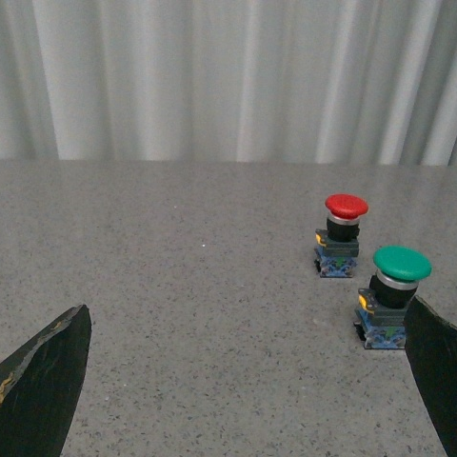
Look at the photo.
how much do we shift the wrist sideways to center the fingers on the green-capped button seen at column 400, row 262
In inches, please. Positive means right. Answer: 5.0
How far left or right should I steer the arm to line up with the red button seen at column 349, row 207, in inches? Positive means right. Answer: 4.8
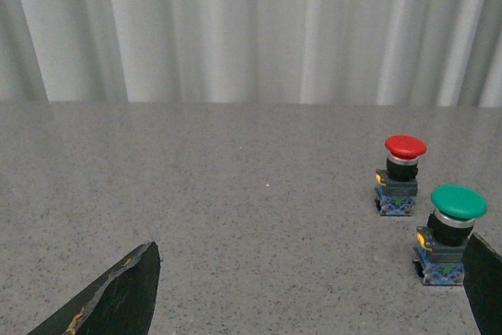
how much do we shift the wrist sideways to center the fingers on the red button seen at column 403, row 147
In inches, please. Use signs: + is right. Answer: 4.5
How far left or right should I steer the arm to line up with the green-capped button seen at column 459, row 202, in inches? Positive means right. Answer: 5.0
